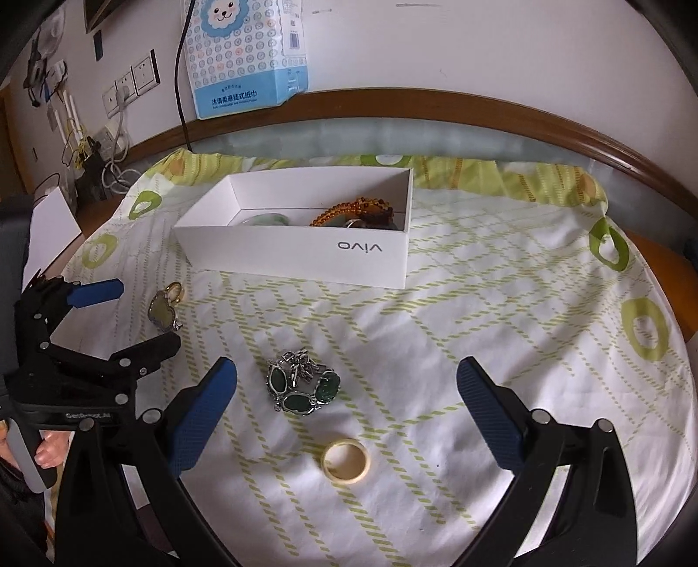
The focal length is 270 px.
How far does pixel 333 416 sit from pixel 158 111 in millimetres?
612

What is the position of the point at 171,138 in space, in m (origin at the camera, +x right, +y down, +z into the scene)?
(-0.331, -0.277, 0.368)

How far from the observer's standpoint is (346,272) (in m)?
0.174

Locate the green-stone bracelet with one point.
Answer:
[303,386]

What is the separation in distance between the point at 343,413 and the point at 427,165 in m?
0.287

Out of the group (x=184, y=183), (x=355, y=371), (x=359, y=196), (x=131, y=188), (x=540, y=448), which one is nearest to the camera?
(x=540, y=448)

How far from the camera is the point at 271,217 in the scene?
0.237 meters

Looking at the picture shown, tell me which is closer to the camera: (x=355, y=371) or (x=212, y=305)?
(x=355, y=371)

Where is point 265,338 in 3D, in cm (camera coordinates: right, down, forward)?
(-5.0, 3.2, 15.6)

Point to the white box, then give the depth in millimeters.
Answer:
[297,257], 175 millimeters

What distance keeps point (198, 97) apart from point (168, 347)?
0.339 metres

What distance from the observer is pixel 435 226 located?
0.223 meters

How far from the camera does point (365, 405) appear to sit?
12.3 centimetres

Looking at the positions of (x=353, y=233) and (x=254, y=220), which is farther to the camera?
(x=254, y=220)

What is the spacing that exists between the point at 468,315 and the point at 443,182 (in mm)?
185

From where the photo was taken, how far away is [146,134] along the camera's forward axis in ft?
1.310

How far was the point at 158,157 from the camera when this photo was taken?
411 mm

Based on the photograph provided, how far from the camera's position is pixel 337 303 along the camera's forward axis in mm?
172

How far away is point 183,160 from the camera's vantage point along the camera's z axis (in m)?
0.359
